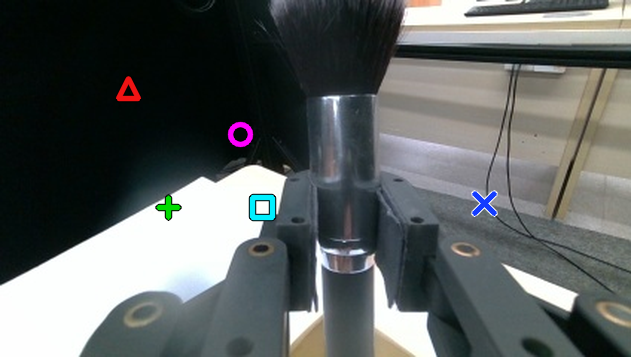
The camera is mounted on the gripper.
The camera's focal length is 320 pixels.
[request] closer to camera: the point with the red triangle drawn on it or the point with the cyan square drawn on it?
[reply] the point with the cyan square drawn on it
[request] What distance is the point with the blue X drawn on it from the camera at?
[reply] approximately 144.0 centimetres
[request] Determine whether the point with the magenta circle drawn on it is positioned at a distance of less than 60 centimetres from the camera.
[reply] no
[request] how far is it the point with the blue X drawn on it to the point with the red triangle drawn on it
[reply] approximately 147.0 centimetres
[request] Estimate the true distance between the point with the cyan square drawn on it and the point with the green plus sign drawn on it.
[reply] approximately 15.1 centimetres
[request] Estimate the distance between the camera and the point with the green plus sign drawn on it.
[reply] approximately 49.0 centimetres
